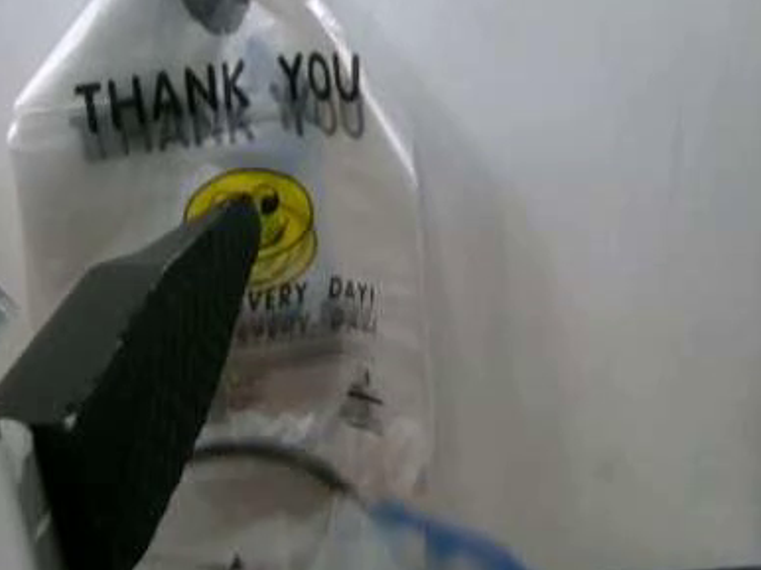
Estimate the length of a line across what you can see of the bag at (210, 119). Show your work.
Actual span ≈ 27.7 cm
Edge pixels: (11, 144), (376, 99)
Span in pixels = √((376 - 11)² + (144 - 99)²) = 368 px
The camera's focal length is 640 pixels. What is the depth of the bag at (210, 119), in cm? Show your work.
Depth = focal length × actual span / span in pixels = 640 × 27.7 / 368 = 48.2 cm
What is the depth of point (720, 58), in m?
0.552
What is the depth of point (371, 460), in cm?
56.4
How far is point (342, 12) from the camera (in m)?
0.537
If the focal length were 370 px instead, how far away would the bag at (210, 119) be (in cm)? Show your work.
Depth = focal length × actual span / span in pixels = 370 × 27.7 / 368 = 27.9 cm
